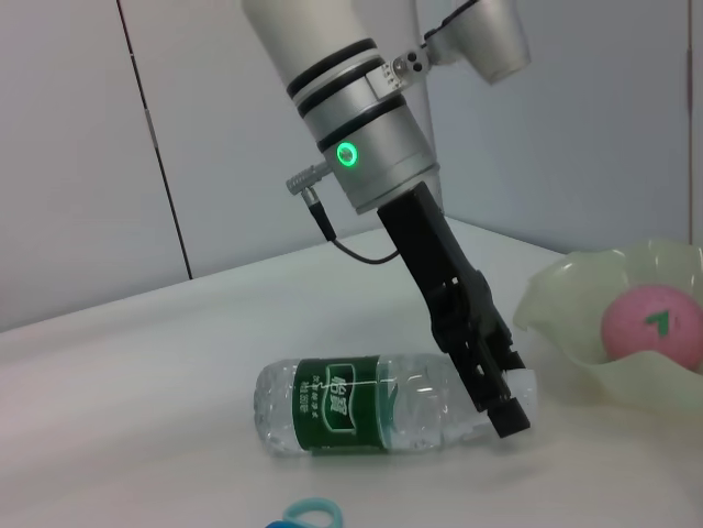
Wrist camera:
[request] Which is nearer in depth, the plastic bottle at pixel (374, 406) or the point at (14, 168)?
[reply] the plastic bottle at pixel (374, 406)
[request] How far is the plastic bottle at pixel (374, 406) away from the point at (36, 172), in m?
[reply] 0.547 meters
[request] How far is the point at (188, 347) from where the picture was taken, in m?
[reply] 0.645 meters
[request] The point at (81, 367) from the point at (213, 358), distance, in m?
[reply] 0.132 meters
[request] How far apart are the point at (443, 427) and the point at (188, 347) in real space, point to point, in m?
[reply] 0.316 meters
